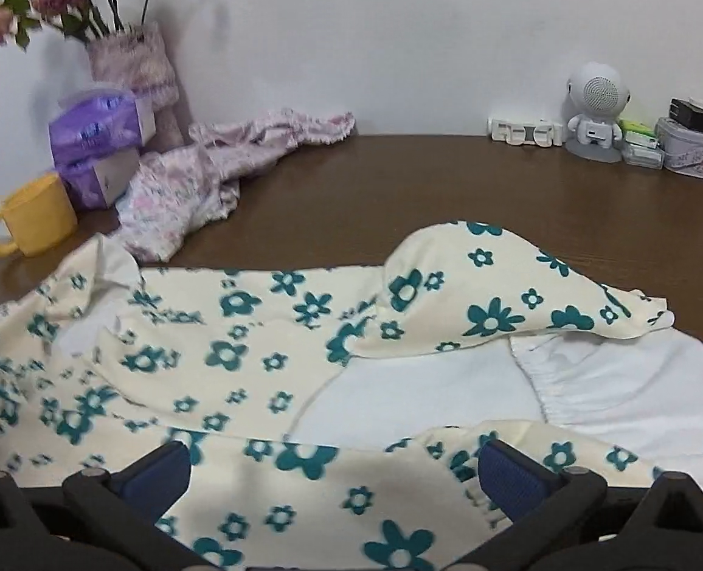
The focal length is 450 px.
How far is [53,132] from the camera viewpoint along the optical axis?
19.20 inches

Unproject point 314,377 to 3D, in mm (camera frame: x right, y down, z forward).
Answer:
(-21, 52, 251)

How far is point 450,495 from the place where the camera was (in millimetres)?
165

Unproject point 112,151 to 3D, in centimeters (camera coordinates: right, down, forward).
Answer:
(-31.1, -18.6, 52.4)

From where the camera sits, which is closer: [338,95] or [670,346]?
[670,346]

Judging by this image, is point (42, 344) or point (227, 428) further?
point (42, 344)

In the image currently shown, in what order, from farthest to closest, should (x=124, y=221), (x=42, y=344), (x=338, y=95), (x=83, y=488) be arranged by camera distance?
(x=338, y=95)
(x=124, y=221)
(x=42, y=344)
(x=83, y=488)

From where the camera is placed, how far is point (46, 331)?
31.8 centimetres

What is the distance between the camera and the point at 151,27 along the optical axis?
1.819ft

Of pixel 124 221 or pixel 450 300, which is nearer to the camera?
pixel 450 300

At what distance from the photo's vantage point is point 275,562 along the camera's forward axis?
156 millimetres

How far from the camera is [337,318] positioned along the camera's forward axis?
0.947 ft

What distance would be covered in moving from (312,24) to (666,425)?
63.4cm

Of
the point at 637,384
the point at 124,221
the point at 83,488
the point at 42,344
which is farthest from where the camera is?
the point at 124,221

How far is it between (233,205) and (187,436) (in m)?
0.309

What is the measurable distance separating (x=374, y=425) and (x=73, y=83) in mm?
875

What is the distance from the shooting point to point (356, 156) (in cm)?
56.5

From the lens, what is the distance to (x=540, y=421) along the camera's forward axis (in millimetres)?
210

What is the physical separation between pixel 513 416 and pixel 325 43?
0.577m

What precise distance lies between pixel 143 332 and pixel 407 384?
0.622 ft

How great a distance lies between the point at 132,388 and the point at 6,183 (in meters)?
1.012

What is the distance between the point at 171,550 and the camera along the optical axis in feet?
0.188

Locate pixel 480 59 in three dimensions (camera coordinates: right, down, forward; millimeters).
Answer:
(177, -316, 555)
